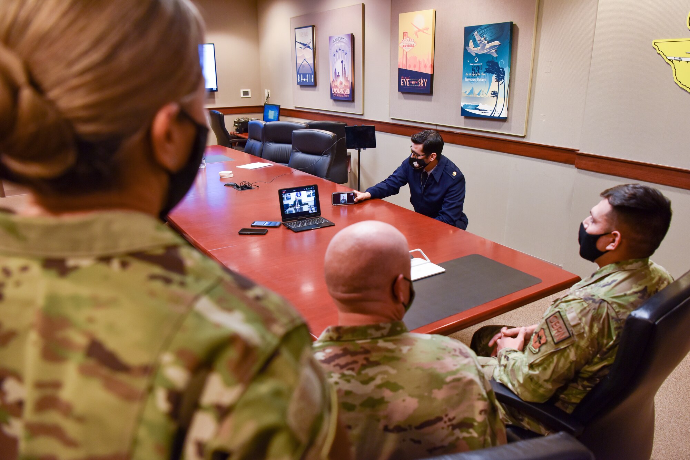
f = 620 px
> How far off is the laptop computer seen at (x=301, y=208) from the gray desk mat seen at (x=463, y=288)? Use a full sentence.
The vector from the gray desk mat seen at (x=463, y=288) to the laptop computer seen at (x=301, y=208) has a length of 1.40 m.
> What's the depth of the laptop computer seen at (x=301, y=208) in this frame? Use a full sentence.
In this image, the depth of the laptop computer seen at (x=301, y=208) is roughly 4.11 m.
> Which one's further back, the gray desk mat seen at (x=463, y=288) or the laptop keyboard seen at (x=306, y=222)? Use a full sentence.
As for the gray desk mat seen at (x=463, y=288) and the laptop keyboard seen at (x=306, y=222), the farther away is the laptop keyboard.
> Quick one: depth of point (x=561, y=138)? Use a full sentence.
The distance between the lens and point (x=561, y=138) is 5.17 m.
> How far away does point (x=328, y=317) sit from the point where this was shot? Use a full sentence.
Seen from the camera, point (x=328, y=317) lies at a depth of 2.87 m.
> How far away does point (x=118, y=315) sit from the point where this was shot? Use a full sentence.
Looking through the camera, point (x=118, y=315) is about 1.48 m away.
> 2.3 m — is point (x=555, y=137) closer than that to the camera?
Nope
